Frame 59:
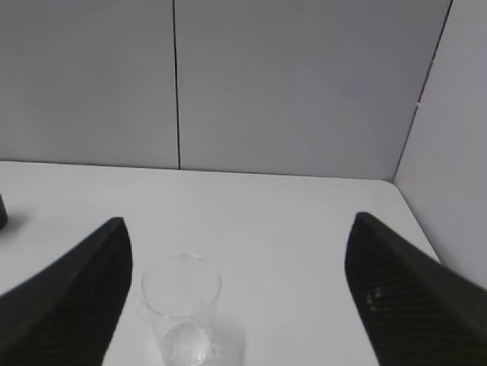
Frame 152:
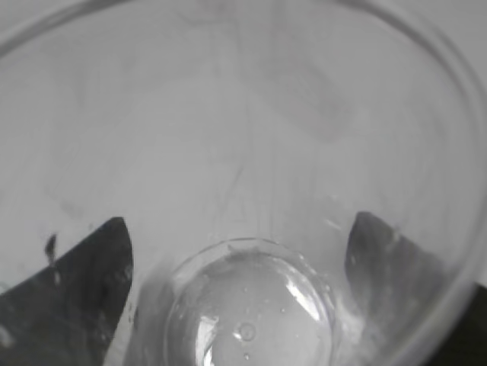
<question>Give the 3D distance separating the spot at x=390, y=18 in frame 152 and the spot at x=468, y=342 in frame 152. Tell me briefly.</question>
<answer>They're about 179 mm apart.</answer>
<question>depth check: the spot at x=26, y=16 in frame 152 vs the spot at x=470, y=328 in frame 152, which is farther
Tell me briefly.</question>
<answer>I think the spot at x=26, y=16 in frame 152.</answer>
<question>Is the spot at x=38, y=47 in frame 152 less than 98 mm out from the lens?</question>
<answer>no</answer>
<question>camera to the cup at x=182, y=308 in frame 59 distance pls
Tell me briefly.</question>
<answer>About 412 mm.</answer>
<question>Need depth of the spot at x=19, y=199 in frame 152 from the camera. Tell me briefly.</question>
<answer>Roughly 156 mm from the viewpoint.</answer>
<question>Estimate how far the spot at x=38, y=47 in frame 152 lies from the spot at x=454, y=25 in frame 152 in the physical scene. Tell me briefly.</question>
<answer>Straight line: 230 mm.</answer>
